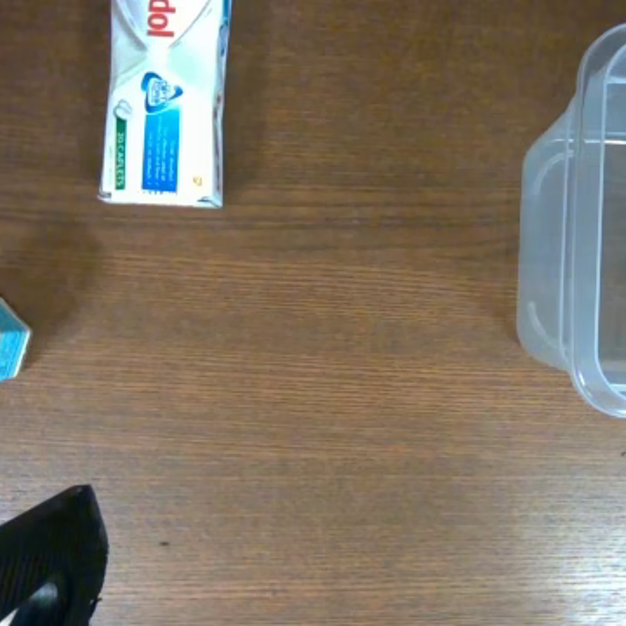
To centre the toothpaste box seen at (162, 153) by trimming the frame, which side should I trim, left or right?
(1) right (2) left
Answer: 1
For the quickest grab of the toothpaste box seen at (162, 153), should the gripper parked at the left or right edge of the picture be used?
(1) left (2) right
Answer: 1
